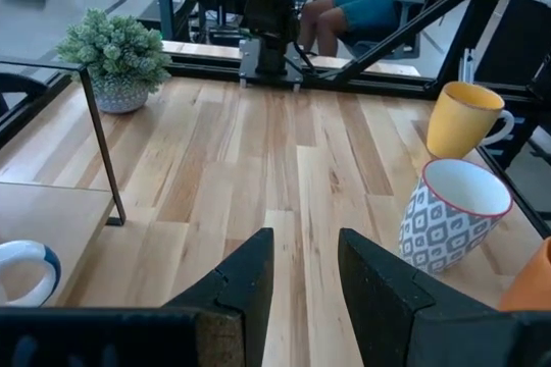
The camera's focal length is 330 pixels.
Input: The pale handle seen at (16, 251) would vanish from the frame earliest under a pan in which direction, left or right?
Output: right
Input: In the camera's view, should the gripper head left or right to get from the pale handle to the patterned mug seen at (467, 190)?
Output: right
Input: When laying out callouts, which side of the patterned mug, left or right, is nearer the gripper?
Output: left
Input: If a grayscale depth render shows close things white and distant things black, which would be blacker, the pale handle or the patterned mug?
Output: the patterned mug
